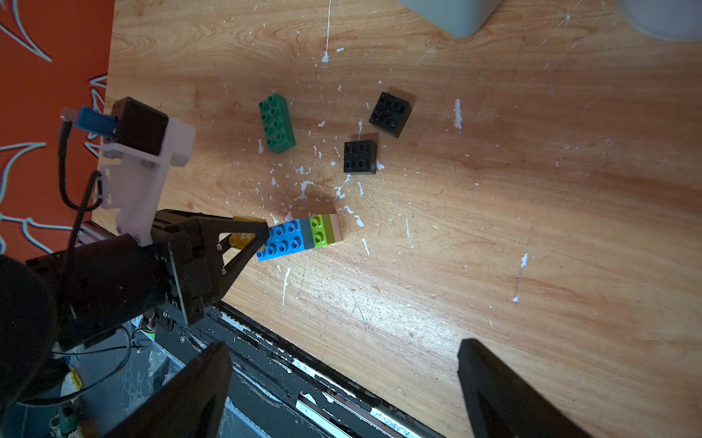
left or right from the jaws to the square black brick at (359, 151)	right
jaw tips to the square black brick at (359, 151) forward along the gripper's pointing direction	200 mm
